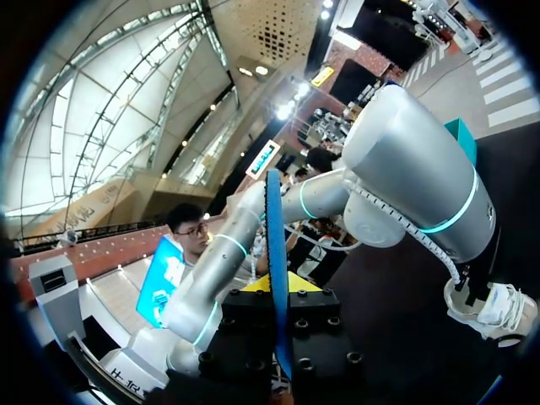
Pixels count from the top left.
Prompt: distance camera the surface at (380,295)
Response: The camera sees the surface at (380,295) at a depth of 0.498 metres.

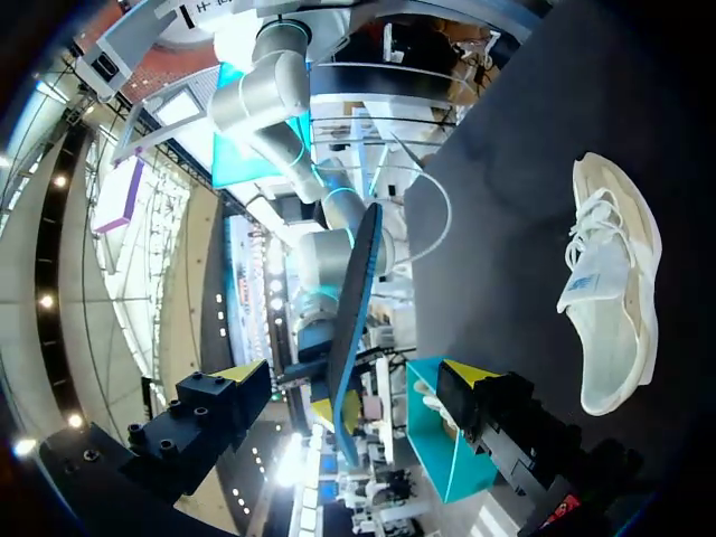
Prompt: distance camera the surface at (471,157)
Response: The camera sees the surface at (471,157) at a depth of 0.468 metres.

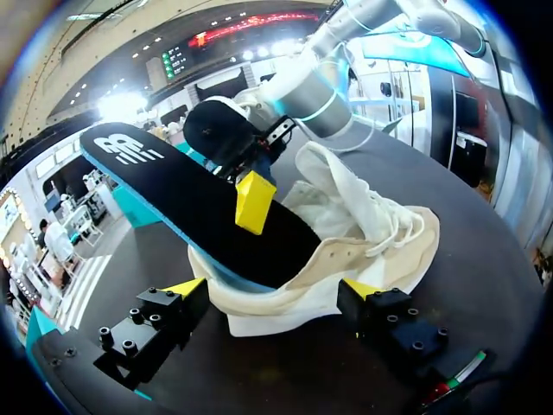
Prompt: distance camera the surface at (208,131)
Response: The camera sees the surface at (208,131) at a depth of 0.175 metres.

